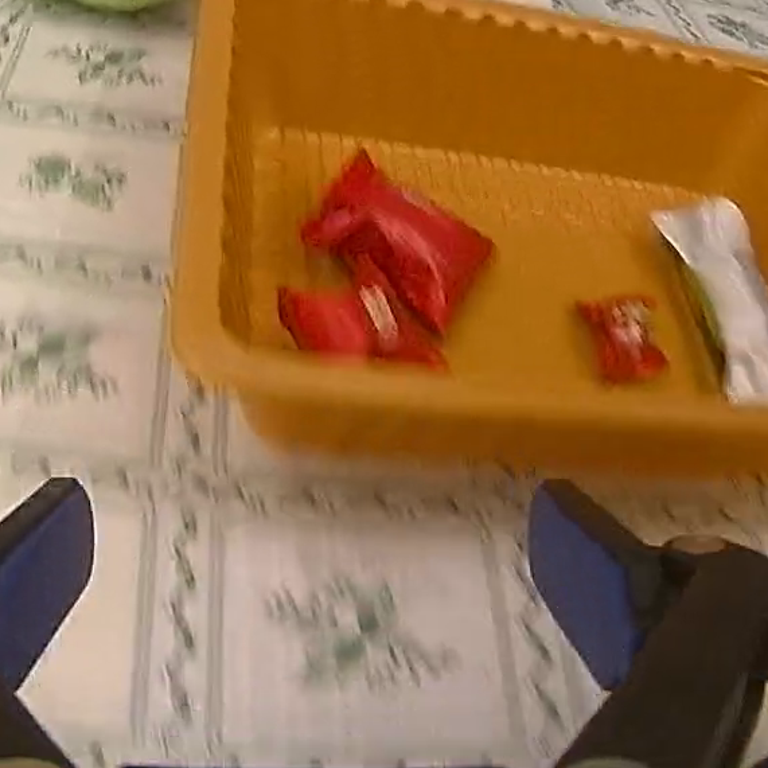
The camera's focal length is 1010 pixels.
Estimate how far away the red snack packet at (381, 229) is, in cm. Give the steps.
Physical size ≈ 6.0 cm
Edges: (327, 192), (468, 289)
Apparent size = √((468 − 327)² + (289 − 192)²) = 171 px
Distance from the camera = focal length × physical size / apparent size = 1010 × 6.0 / 171 = 35.4 cm
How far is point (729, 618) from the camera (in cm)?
8.3
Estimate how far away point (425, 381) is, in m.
0.25
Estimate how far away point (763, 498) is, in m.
0.33
